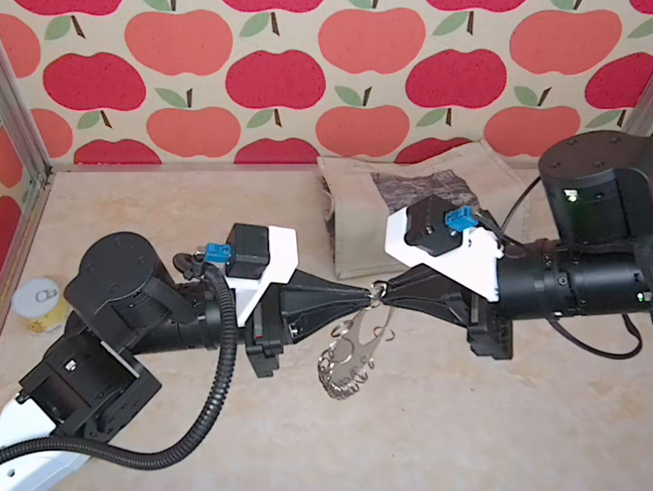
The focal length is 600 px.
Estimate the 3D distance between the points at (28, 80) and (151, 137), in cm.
24.8
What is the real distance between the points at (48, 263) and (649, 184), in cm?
101.1
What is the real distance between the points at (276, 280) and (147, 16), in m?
0.749
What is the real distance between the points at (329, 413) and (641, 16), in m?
0.843
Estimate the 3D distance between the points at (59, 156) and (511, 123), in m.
0.934
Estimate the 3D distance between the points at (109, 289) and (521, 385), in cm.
73.4
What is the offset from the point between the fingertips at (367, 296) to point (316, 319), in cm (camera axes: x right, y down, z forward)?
-4.3, 2.0, 1.0
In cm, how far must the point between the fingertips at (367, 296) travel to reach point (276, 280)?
10.5
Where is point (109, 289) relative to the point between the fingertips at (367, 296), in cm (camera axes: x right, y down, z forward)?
-19.1, -1.5, -8.3
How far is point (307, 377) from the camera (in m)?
0.944
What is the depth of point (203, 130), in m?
1.221
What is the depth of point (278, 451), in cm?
87.5
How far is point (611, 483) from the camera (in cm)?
84.3
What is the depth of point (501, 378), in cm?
94.3
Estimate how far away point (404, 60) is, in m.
1.101
